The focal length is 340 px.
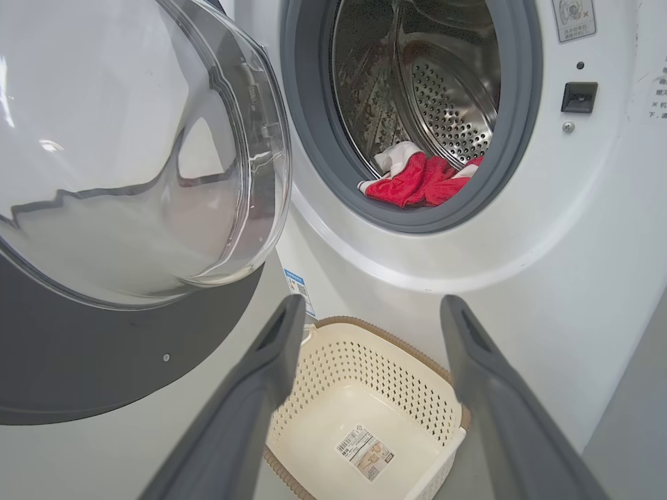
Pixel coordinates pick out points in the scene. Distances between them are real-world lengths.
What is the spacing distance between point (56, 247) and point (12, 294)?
38 millimetres

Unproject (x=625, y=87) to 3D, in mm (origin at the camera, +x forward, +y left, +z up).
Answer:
(204, -194, 108)

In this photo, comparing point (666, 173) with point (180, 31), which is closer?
point (666, 173)

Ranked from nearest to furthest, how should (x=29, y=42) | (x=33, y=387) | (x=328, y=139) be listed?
1. (x=29, y=42)
2. (x=33, y=387)
3. (x=328, y=139)

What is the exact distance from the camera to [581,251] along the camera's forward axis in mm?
267

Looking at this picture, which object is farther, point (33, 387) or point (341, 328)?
point (341, 328)

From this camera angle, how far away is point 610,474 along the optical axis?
39.6cm

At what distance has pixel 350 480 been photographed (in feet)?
1.514

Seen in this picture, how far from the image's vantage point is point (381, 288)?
502mm

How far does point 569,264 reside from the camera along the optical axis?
0.915 feet

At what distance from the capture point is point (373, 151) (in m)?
0.552

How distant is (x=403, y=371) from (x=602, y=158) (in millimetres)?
381

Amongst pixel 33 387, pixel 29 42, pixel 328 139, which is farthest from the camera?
pixel 328 139

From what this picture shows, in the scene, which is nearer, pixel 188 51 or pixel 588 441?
pixel 188 51

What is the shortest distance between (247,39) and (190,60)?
83mm

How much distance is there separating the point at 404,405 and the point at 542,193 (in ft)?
1.276

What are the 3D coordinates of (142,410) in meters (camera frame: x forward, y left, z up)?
(0.616, 0.336, -0.284)

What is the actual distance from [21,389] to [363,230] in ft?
1.267

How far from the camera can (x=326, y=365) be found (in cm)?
58.5

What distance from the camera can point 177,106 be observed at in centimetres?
24.9

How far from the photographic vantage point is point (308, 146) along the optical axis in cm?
49.3

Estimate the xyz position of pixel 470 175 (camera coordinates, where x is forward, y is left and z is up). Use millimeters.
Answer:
(392, -162, 89)

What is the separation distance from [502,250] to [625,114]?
16.2 centimetres
